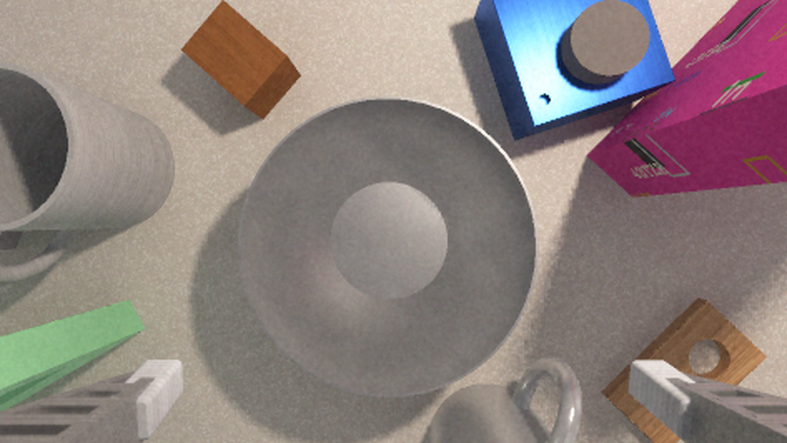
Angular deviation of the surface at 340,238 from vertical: 89 degrees
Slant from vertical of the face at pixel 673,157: 0 degrees
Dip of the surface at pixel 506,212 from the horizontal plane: 67 degrees
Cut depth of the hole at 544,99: 0.2in
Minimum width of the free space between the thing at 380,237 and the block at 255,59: 1.7in
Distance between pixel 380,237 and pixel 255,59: 5.1in
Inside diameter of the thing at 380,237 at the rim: 5.8in
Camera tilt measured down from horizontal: 89 degrees
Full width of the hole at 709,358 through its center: 0.9in
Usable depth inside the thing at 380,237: 2.6in
